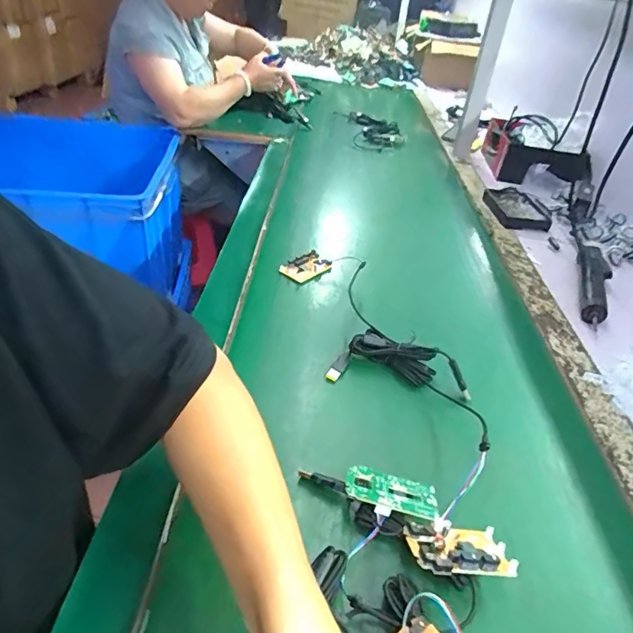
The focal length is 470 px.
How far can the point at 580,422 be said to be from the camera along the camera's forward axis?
0.517m

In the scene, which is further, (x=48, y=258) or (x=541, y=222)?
(x=541, y=222)

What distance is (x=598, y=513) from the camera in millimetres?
423

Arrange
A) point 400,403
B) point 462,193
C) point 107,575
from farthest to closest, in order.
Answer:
point 462,193 → point 400,403 → point 107,575

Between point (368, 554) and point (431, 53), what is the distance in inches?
94.17

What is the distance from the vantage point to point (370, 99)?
2123mm

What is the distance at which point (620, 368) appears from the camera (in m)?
0.579

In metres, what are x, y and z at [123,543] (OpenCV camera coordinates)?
(-0.148, 0.173, 0.358)

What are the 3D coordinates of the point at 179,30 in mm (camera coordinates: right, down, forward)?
(-396, -824, 1353)

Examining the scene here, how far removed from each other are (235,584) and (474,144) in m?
1.423

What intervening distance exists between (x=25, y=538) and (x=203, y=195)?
1406 millimetres

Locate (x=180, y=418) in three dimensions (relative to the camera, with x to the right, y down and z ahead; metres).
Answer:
(-0.094, 0.071, 0.326)

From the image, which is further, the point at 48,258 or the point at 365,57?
the point at 365,57

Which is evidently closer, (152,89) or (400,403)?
(400,403)

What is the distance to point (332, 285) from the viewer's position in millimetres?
722

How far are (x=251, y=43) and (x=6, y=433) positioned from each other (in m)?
1.720

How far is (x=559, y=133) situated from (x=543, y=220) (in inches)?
14.98

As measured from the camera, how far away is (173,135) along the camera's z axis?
51.60 inches

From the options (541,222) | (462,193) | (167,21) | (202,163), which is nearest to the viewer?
(541,222)

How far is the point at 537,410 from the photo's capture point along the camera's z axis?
54.0 cm

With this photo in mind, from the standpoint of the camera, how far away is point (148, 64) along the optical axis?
4.202 feet

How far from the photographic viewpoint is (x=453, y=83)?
83.33 inches

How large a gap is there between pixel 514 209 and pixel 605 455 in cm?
61.6
